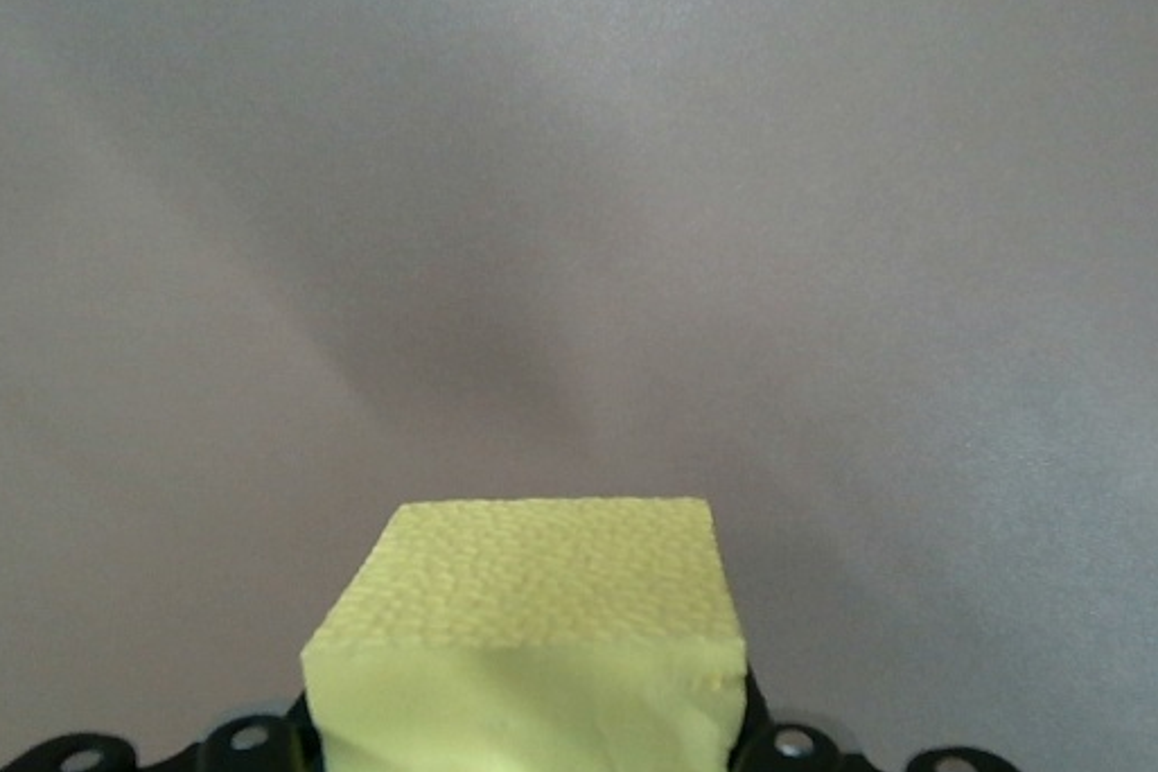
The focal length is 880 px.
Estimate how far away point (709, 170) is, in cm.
25.9
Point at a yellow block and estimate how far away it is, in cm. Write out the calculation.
Location: (527, 664)
Edge pixels: (308, 694), (743, 694)
Span in pixels = 743 - 308 = 435 px
Actual span: about 5.9 cm
Distance from the camera = focal length * actual span / span in pixels = 880 * 5.9 / 435 = 11.9 cm
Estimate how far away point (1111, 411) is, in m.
0.26
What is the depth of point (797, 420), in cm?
27.2
